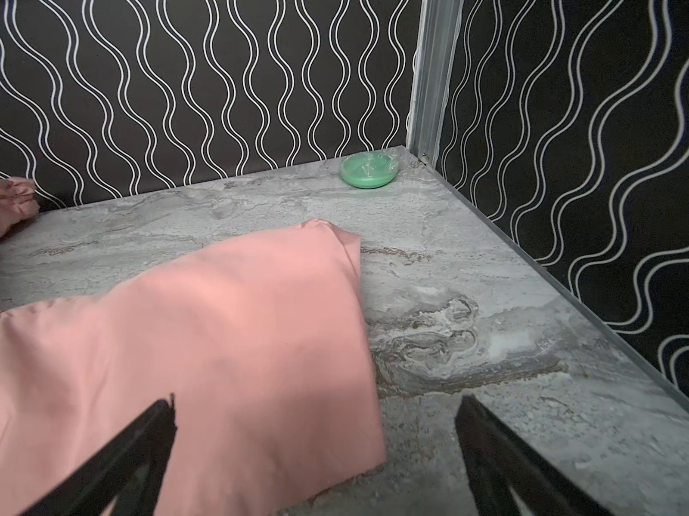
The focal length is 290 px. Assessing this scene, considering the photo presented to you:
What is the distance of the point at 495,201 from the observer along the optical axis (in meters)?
0.38

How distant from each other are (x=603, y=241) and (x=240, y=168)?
1.427 feet

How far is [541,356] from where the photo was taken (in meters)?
0.21

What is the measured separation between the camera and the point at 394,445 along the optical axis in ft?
0.57

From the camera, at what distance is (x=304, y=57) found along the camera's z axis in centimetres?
38.1

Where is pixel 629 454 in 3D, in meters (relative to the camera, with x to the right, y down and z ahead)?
(0.148, 0.097, 0.171)

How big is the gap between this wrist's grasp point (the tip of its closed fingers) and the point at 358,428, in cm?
8.2

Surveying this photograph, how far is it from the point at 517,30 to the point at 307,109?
255 mm

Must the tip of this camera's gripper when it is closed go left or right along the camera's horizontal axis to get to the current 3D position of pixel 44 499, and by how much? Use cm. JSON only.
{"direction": "left", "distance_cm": 5.1}

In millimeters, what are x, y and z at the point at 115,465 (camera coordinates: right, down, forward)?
(-54, 46, 63)

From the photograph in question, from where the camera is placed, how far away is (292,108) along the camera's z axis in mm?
411

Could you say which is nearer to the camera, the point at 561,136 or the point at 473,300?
the point at 473,300

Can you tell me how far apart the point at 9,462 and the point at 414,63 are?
1.765 ft

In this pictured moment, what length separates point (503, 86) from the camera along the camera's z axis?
1.099ft

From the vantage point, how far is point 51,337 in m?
0.17

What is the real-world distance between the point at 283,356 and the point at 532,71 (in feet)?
1.11

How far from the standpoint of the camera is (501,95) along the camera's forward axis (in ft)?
1.11

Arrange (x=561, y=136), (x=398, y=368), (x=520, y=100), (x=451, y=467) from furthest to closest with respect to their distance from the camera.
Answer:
1. (x=520, y=100)
2. (x=561, y=136)
3. (x=398, y=368)
4. (x=451, y=467)

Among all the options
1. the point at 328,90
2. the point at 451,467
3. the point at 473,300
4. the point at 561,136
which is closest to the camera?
the point at 451,467

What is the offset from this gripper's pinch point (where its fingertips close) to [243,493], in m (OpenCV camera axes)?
(-0.040, 0.063, 0.048)

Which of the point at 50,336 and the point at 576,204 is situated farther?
the point at 576,204

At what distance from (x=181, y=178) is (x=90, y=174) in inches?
4.88

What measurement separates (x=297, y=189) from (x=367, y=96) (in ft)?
0.59

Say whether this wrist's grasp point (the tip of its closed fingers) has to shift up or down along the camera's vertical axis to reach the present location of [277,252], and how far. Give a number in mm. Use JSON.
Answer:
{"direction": "up", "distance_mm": 53}

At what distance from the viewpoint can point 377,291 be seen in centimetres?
25.2

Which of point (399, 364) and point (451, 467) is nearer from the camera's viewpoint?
point (451, 467)

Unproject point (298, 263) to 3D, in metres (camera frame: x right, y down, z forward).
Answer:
(-0.036, 0.004, 0.213)
